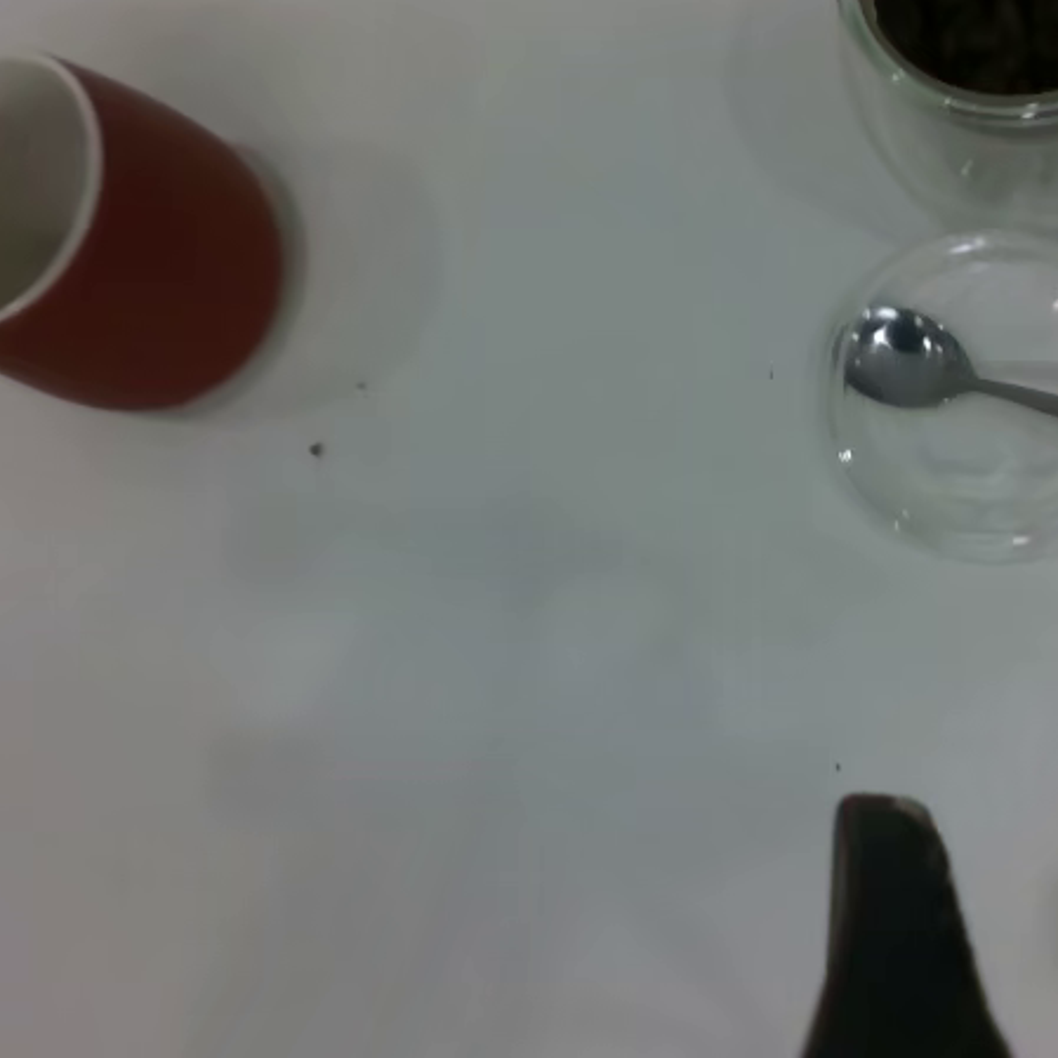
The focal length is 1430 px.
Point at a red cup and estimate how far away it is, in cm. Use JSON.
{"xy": [78, 239], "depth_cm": 38.2}
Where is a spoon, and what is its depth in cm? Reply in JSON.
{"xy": [906, 364], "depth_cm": 39.0}
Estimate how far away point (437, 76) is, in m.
0.457
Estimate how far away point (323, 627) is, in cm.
43.8
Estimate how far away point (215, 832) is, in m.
0.439
